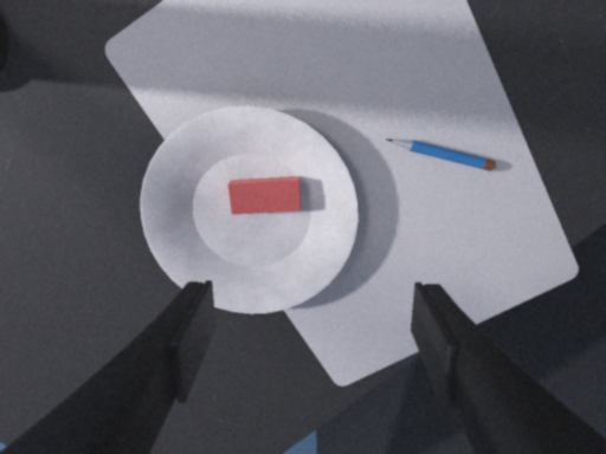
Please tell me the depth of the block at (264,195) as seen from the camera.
36.5 cm
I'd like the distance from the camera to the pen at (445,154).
36.3 cm
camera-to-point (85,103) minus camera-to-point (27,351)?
-8.7 cm
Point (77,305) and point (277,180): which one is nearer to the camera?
point (277,180)
